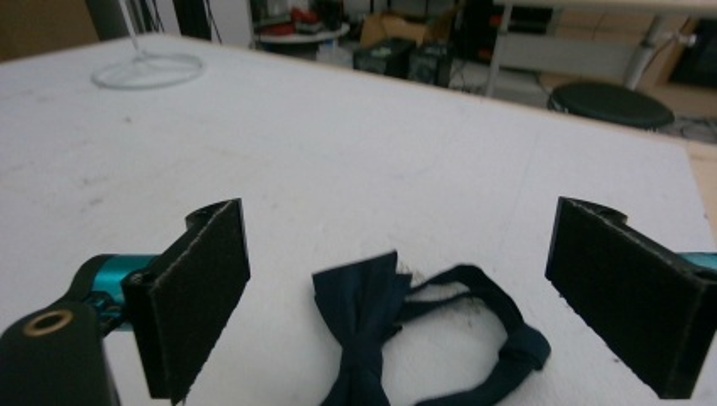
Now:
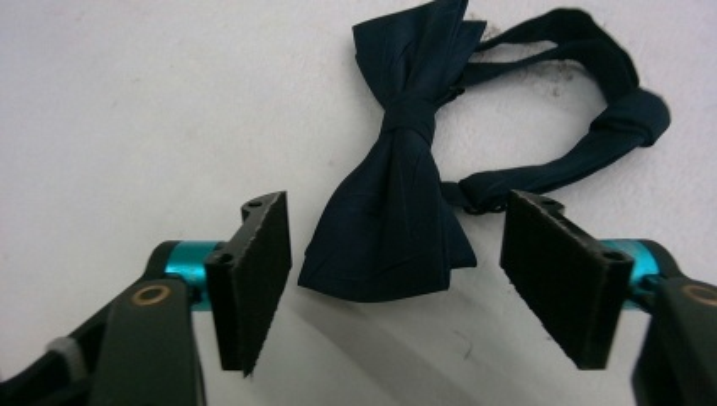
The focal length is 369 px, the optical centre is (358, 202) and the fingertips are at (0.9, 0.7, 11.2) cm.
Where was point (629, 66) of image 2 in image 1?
[515, 308]
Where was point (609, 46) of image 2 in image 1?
[499, 293]
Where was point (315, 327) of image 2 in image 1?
out of view
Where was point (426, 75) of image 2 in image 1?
[373, 319]
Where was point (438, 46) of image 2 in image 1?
[380, 295]
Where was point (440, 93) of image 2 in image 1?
[384, 333]
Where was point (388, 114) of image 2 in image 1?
[345, 353]
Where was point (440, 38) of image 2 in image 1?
[381, 289]
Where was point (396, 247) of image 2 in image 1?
out of view
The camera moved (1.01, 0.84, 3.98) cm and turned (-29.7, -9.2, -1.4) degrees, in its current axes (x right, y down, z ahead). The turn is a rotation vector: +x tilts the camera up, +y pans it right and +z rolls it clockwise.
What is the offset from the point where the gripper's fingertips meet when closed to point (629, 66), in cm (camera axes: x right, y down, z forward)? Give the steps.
Same point in image 1: (515, 308)
Lens distortion: small
Without the rotation = (515, 308) rotated by (29.7, 9.2, 1.4) degrees = (588, 117)
Disparity in y = 117 - 66 = 51 px
Pixels from centre = 117 - 202 = -85 px
Depth = (focal length * move down - pixels from centre * move ahead) / disparity = (369 * 0.84 - (-85) * 3.98) / 51 = (309.96 - (-338.3)) / 51 = 648.26 / 51 = 12.7 cm
Right of the camera: about 9.5 cm
Down from the camera: about -4.7 cm
From the fingertips = (right, down, depth) - fingertips = (9.5, -4.7, 12.7) - (0.9, 0.7, 11.2) = (8.6, -5.4, 1.5) cm
Between the fingers? no
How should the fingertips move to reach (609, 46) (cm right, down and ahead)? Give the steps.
Same point in image 1: (499, 293)
Lens distortion: small
Without the rotation = (499, 293) rotated by (29.7, 9.2, 1.4) degrees = (574, 101)
Disparity in y = 101 - 46 = 55 px
Pixels from centre = 101 - 202 = -101 px
Depth = (focal length * move down - pixels from centre * move ahead) / disparity = (369 * 0.84 - (-101) * 3.98) / 55 = (309.96 - (-401.98)) / 55 = 711.94 / 55 = 12.9 cm
Right of the camera = (x - centre x) * depth / focal length = (609 - 358) * 12.9 / 369 = 8.8 cm
Down from the camera = (y - centre y) * depth / focal length = (46 - 202) * 12.9 / 369 = -5.5 cm
From the fingertips = (right, down, depth) - fingertips = (8.8, -5.5, 12.9) - (0.9, 0.7, 11.2) = (7.9, -6.2, 1.7) cm
Between the fingers? no
